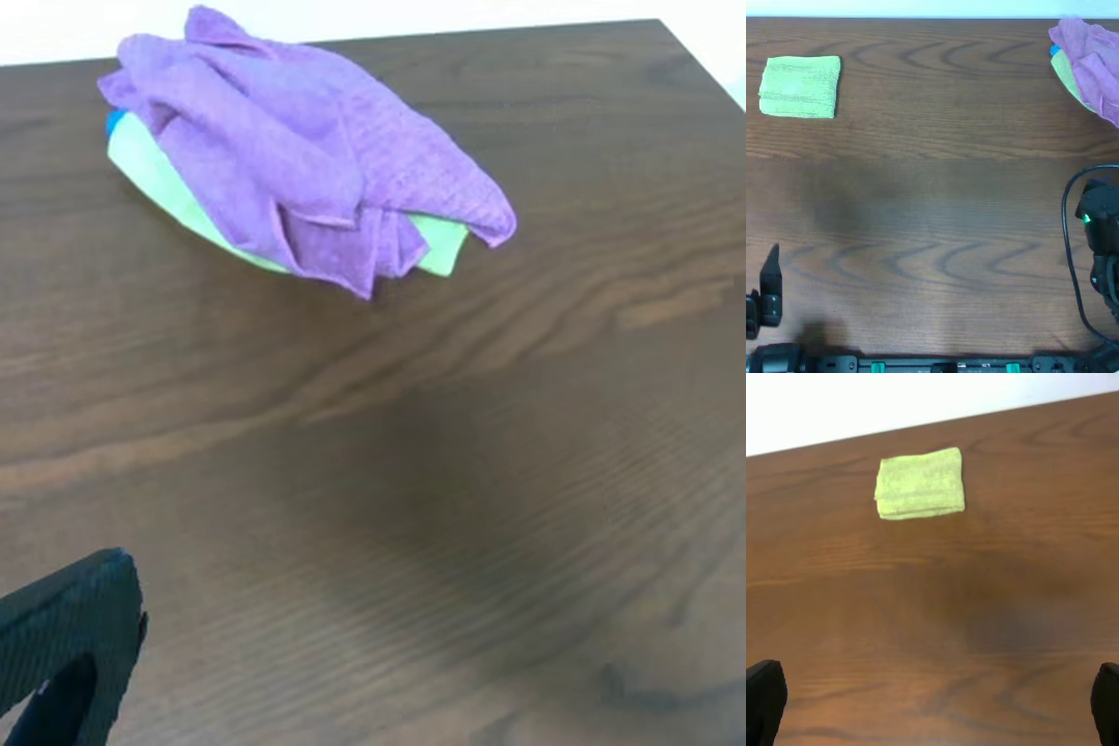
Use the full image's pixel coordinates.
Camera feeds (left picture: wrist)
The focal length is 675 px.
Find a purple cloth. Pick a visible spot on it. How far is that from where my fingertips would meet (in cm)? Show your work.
Where the fingertips would meet: at (461, 616), depth ≈ 9.5 cm
Purple cloth: at (303, 154), depth ≈ 36.8 cm
Ahead = object depth - fingertip depth = 36.8 - 9.5 = 27.3 cm
Right of the fingertips ≈ -8.7 cm
Down from the fingertips ≈ -15.3 cm
Total distance = sqrt(ahead^2 + right^2 + down^2) = sqrt(27.3^2 + (-8.7)^2 + (-15.3)^2) = 32.5 cm
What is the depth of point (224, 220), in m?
0.383
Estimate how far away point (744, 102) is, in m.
0.923
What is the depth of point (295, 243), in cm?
39.1
